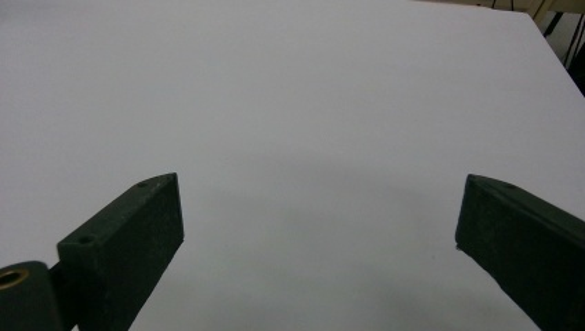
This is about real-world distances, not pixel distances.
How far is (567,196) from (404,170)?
8.4cm

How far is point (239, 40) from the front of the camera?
269mm

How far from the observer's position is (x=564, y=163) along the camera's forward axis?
0.173 meters

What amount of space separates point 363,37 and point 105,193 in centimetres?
24.6

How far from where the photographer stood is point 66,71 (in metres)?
0.229

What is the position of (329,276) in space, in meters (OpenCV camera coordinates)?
(0.015, 0.045, 0.122)

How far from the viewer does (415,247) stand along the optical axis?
0.132m

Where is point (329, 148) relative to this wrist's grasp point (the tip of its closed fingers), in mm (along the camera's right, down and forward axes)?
(13, -16, 62)

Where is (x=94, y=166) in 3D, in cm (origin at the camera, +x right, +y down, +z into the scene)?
(-10.5, 0.1, 15.9)

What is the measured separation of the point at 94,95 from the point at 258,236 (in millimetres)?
162

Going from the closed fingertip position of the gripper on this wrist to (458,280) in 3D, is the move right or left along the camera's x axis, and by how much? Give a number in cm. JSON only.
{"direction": "right", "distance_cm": 6.0}

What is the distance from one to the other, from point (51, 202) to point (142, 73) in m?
0.121

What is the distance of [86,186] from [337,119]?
0.475ft

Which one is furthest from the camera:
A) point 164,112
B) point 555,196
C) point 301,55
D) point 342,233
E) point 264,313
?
point 301,55

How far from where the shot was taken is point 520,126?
19.6cm

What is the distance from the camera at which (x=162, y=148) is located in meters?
0.169

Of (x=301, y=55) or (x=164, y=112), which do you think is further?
(x=301, y=55)

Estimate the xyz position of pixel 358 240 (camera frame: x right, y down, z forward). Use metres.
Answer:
(0.029, 0.034, 0.133)

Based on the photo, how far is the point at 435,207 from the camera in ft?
0.484

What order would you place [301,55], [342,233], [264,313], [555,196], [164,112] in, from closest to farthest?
[264,313] < [342,233] < [555,196] < [164,112] < [301,55]

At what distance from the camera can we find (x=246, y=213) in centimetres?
14.1

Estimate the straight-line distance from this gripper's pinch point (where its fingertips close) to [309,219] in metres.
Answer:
0.033

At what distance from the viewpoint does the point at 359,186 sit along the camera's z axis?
15.5cm

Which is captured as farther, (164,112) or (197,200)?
(164,112)

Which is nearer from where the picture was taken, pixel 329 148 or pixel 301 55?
pixel 329 148

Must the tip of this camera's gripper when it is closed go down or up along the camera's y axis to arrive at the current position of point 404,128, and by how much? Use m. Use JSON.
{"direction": "up", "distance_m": 0.029}

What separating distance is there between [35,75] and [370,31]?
285 mm
